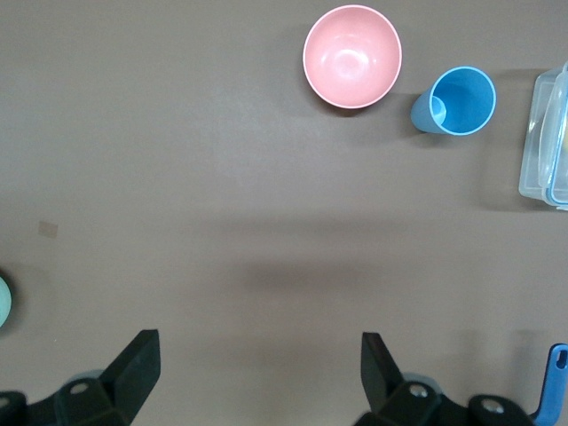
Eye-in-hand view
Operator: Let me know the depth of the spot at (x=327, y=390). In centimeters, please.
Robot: 59.6
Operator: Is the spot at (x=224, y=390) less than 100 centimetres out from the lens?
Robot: Yes
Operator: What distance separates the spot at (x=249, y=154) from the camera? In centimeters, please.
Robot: 53.9
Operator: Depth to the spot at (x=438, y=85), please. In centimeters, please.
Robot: 48.7
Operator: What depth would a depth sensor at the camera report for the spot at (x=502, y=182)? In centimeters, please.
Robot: 54.4
